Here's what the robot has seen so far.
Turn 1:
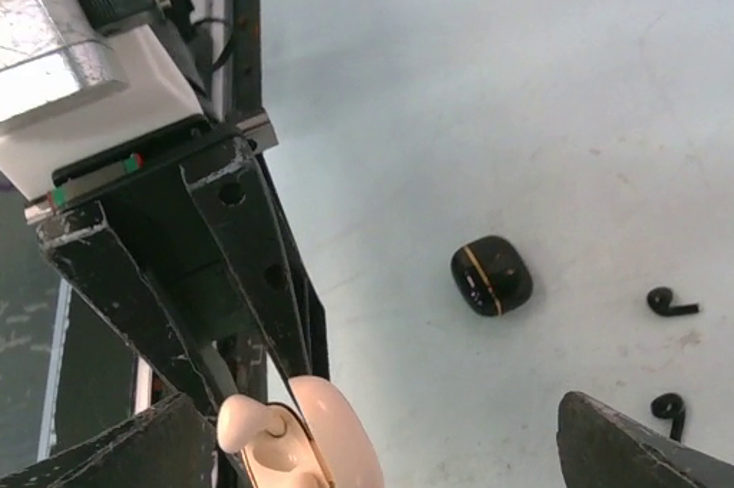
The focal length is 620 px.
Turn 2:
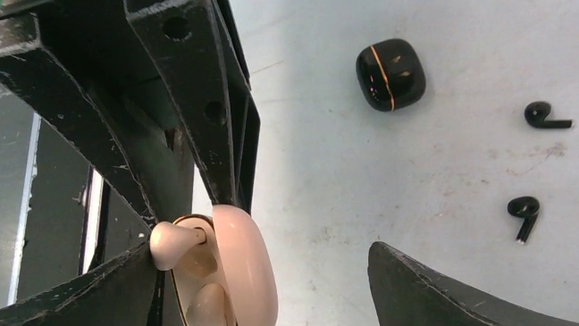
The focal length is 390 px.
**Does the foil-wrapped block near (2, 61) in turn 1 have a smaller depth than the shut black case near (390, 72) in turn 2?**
yep

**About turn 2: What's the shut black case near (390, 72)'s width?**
4.5 centimeters

